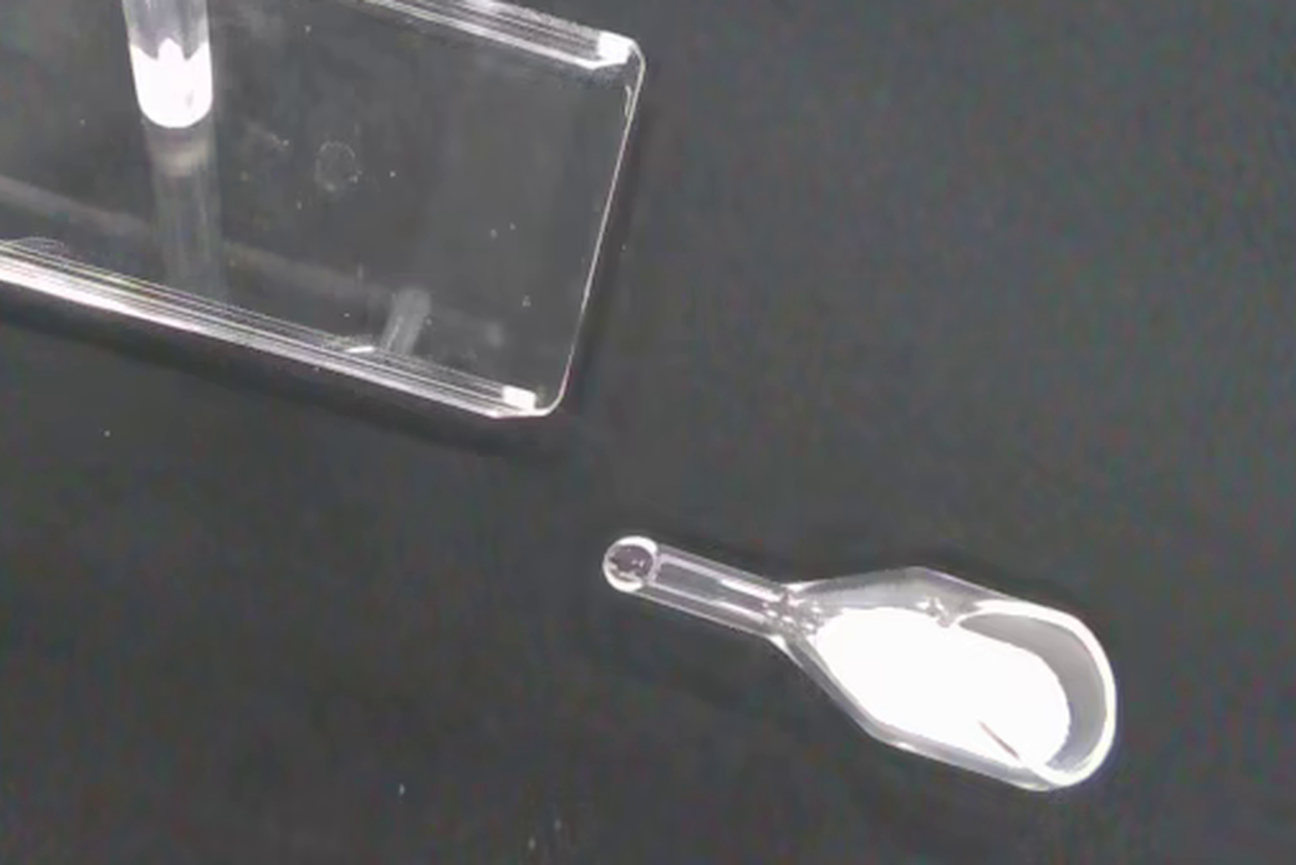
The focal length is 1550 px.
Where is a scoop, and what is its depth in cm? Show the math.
Location: (980, 680)
Opposite edges: (604, 557), (1114, 723)
Apparent span = √((1114 - 604)² + (723 - 557)²) = 536 px
Physical span ≈ 10.8 cm
Depth = focal length × physical span / apparent span = 1550 × 10.8 / 536 = 31.2 cm
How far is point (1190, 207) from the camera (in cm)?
38.6
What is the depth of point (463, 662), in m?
0.314
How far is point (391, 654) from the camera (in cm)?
31.2
